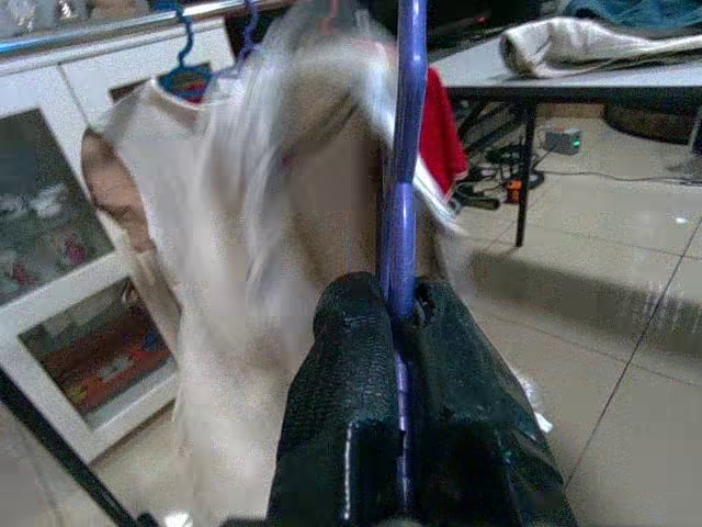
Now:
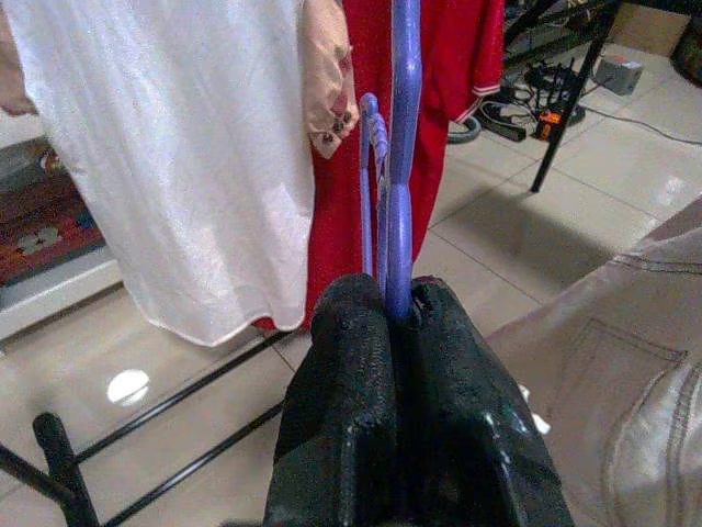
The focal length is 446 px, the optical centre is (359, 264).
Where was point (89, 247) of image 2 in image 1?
[154, 367]
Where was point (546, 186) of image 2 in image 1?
[528, 239]
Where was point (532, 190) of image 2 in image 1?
[517, 245]
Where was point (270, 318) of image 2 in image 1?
hidden
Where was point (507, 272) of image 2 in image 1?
[513, 316]
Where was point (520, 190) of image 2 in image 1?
[506, 247]
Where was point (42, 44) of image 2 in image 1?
[161, 203]
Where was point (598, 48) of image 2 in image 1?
[532, 126]
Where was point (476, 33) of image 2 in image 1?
[436, 138]
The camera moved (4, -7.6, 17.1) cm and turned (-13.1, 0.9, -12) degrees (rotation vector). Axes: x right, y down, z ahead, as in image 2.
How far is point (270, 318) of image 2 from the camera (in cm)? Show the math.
Match in image 1: hidden, so can't triangulate
Estimated depth ≈ 72.7 cm
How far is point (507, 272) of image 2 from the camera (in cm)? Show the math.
Match in image 1: (513, 316)
Lens distortion: small
With the camera's turn undone = (513, 316) rotated by (13.1, -0.9, 12) degrees = (501, 244)
Disparity in y = 244 - 272 = -28 px
Pixels from centre = 244 - 264 = -20 px
Depth = (focal length × move down - pixels from centre × move ahead) / disparity = (446 × (-7.6) - (-20) × 17.1) / (-28) = (-3389.6 - (-342)) / (-28) = -3047.6 / (-28) = 108.8 cm
